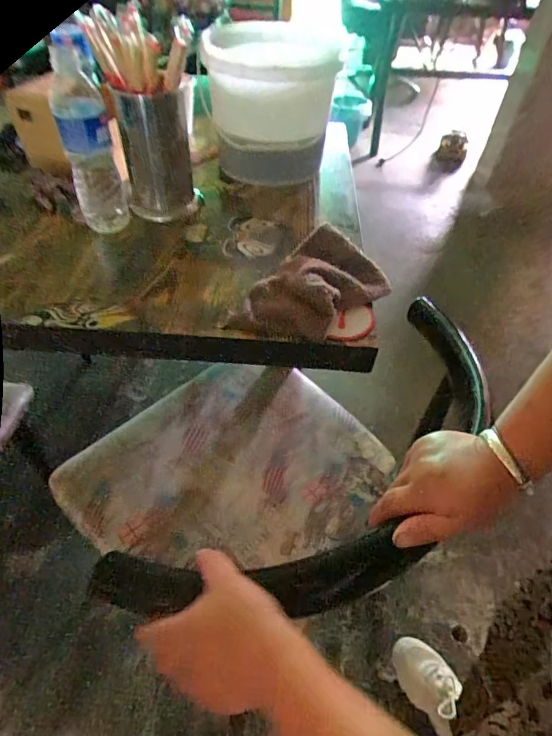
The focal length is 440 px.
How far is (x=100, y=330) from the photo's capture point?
1.735 feet

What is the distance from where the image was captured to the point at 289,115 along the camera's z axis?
80.0cm

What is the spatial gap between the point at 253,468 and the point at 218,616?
0.432 m

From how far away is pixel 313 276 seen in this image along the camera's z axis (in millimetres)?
532

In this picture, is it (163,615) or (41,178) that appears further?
(41,178)

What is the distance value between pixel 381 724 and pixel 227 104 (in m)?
0.870

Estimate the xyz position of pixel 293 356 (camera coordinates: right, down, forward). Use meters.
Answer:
(0.021, -0.015, 0.537)

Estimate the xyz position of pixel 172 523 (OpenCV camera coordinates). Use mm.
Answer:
(-160, 239, 672)

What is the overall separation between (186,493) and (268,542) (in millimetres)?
150

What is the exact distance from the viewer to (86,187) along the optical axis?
0.609 meters

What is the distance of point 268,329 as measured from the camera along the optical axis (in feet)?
1.744

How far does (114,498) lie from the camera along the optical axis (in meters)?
0.683

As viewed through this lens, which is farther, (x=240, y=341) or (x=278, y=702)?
(x=240, y=341)

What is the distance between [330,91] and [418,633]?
3.659ft

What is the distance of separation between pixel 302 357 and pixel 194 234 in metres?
0.285

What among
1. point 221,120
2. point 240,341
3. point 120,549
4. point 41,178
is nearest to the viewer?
point 240,341

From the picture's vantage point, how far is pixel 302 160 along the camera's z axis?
770 mm

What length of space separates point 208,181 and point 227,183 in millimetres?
38

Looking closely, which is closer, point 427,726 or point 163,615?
point 163,615

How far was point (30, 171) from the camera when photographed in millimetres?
732

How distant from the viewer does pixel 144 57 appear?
1.767 feet

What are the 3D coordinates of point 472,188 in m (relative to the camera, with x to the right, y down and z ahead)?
(1.141, -1.041, 2.534)

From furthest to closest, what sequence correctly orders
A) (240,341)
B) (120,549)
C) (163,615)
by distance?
(120,549) → (240,341) → (163,615)
